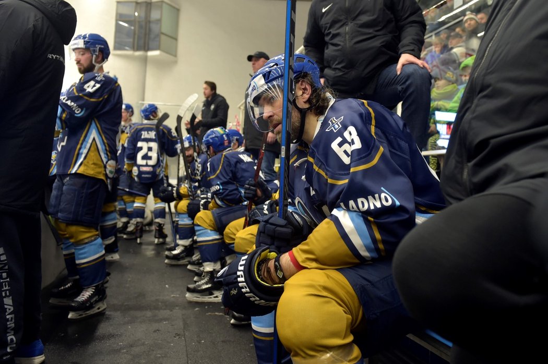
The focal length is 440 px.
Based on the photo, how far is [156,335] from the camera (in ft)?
9.29

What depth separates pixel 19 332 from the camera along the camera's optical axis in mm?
1940

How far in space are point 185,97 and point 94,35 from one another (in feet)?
39.7

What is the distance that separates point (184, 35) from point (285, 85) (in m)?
14.8

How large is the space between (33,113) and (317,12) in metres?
1.70

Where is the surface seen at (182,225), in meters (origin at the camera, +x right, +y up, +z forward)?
(-1.14, -0.55, 5.46)

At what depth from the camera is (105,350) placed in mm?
2561

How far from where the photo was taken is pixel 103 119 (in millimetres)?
3301

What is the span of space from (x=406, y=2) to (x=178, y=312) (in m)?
2.67

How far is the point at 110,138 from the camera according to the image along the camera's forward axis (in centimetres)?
333

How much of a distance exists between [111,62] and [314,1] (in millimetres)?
13623

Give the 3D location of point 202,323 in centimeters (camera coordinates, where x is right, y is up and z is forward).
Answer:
(-52, -102, 316)

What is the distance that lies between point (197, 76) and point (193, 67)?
35 cm

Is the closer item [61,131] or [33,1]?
[33,1]

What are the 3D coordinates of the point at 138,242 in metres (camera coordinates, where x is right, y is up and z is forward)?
(-2.00, -0.90, 6.44)

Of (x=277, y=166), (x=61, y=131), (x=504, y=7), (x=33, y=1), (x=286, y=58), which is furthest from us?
(x=277, y=166)

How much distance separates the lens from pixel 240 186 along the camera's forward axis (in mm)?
4496

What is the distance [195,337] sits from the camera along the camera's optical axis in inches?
112

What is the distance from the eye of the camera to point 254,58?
541cm

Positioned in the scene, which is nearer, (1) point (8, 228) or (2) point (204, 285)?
(1) point (8, 228)

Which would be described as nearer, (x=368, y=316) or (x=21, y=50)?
(x=368, y=316)

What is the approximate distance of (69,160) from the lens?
3102mm

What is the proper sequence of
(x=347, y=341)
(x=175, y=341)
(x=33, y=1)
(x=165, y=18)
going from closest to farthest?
(x=347, y=341) → (x=33, y=1) → (x=175, y=341) → (x=165, y=18)
